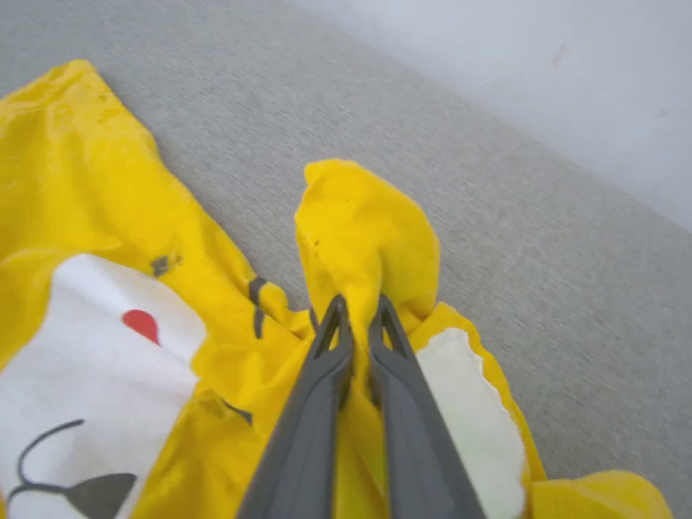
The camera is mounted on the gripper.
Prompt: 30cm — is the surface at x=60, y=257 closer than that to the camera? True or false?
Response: true

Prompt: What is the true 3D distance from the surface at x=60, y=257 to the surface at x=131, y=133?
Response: 8.2cm

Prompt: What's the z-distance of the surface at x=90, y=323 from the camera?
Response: 14.5cm

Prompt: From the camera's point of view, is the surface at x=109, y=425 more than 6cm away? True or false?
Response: true

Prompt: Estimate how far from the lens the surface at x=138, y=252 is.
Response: 17.3cm

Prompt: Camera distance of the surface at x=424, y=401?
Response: 6.5cm

